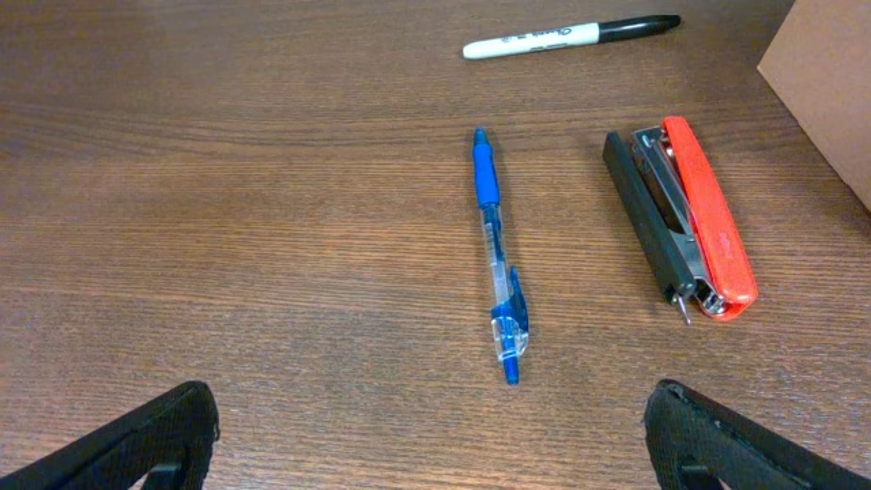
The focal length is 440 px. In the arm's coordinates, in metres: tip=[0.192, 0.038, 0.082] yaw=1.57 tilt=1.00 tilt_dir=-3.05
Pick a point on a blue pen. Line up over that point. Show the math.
Blue pen: at (509, 319)
Going straight down, the gripper lands at: (468, 452)
Error right in the image ≈ 0.020 m
Error up in the image ≈ 0.052 m
Image right, in the arm's axes = (cos(yaw), sin(yaw)) = (cos(1.57), sin(1.57)) = (0.001, 1.000)
Image up, in the arm's axes = (-sin(yaw), cos(yaw)) = (-1.000, 0.001)
Move = error right · image right + error up · image up = 0.020 · (0.001, 1.000) + 0.052 · (-1.000, 0.001) = (-0.052, 0.020) m
New position = tip + move = (0.192, 0.038) + (-0.052, 0.020) = (0.140, 0.058) m
Distance to move = √((-0.052)² + 0.020²) = 0.056 m
Lined up before moving (within 0.02 m)? 0.056 ≥ 0.02, so no
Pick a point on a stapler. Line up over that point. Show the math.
Stapler: at (663, 176)
Going straight down, the gripper lands at: (468, 452)
Error right in the image ≈ 0.097 m
Error up in the image ≈ 0.116 m
Image right, in the arm's axes = (cos(yaw), sin(yaw)) = (cos(1.57), sin(1.57)) = (0.001, 1.000)
Image up, in the arm's axes = (-sin(yaw), cos(yaw)) = (-1.000, 0.001)
Move = error right · image right + error up · image up = 0.097 · (0.001, 1.000) + 0.116 · (-1.000, 0.001) = (-0.116, 0.097) m
New position = tip + move = (0.192, 0.038) + (-0.116, 0.097) = (0.076, 0.135) m
Distance to move = √((-0.116)² + 0.097²) = 0.151 m
Lined up before moving (within 0.02 m)? 0.151 ≥ 0.02, so no
